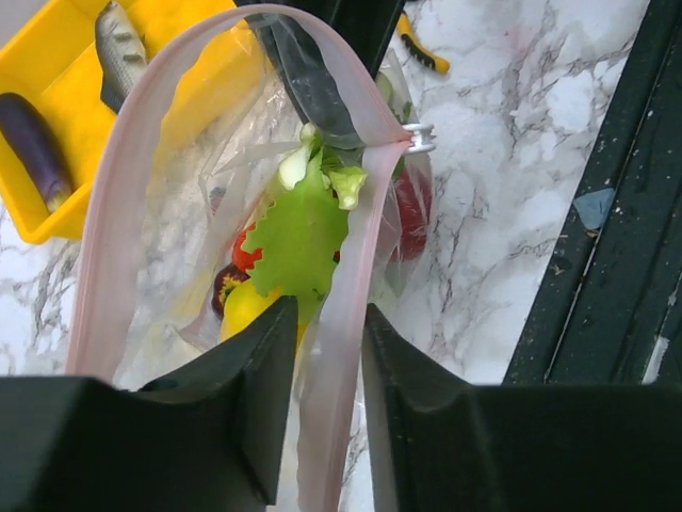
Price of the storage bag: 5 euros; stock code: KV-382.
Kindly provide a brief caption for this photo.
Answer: A dark gripper is positioned at an open transparent bag holding colourful produce on a marble-patterned surface.
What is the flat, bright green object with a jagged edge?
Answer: It appears to be a lettuce leaf.
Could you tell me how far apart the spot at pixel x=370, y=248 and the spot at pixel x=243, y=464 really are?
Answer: approx 0.076m
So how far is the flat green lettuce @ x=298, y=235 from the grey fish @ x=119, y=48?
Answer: Close to 0.452m.
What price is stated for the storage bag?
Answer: The stated price of the storage bag is 5 euros.
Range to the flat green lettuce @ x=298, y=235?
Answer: Close to 0.164m.
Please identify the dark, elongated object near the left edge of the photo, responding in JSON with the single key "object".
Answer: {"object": "eggplant"}
